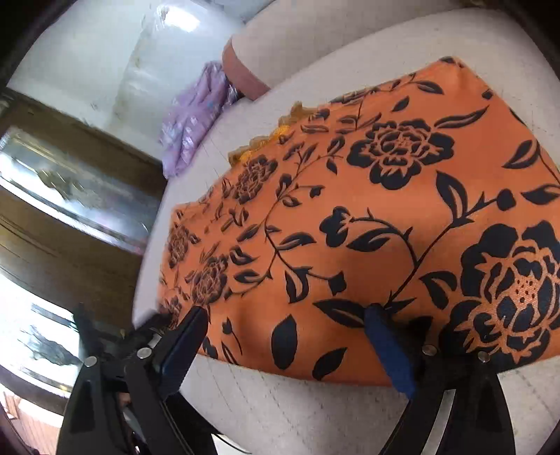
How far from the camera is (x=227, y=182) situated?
27.6cm

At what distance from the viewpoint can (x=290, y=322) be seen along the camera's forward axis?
0.125m

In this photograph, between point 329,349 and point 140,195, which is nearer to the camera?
point 329,349

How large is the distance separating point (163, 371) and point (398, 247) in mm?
120

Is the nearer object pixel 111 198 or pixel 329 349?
pixel 329 349

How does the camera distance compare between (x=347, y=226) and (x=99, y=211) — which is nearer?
(x=347, y=226)

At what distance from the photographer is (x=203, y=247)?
0.238 m

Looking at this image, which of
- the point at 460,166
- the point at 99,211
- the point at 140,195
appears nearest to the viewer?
the point at 460,166

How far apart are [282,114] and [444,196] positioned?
12.04 inches

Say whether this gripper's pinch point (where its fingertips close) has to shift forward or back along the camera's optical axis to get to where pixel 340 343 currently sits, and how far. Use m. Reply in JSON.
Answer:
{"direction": "back", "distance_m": 0.028}

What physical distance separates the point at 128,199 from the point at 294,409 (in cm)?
132.5

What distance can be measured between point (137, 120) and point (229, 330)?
1340 mm

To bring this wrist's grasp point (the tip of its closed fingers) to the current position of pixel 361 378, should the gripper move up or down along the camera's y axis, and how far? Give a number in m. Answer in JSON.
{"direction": "down", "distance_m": 0.029}

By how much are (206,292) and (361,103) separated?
237 mm

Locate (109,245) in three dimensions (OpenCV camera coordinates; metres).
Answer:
(-0.970, 0.007, 0.915)

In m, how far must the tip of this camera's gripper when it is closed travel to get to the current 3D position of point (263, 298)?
0.024

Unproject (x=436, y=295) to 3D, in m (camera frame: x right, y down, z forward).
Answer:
(0.069, 0.023, 0.077)

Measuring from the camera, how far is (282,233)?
0.537ft

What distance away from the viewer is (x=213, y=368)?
0.187 metres

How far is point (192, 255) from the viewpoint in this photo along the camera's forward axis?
9.87 inches

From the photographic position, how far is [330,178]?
0.153 metres

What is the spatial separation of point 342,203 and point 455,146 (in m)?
0.087

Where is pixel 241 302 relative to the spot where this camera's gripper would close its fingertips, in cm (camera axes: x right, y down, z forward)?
(-3.3, 0.8, 2.8)

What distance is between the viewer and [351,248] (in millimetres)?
119

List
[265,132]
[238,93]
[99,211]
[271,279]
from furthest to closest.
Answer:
1. [99,211]
2. [238,93]
3. [265,132]
4. [271,279]

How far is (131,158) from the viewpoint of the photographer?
0.997 meters

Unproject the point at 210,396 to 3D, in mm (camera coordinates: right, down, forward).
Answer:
(-76, 158, 175)
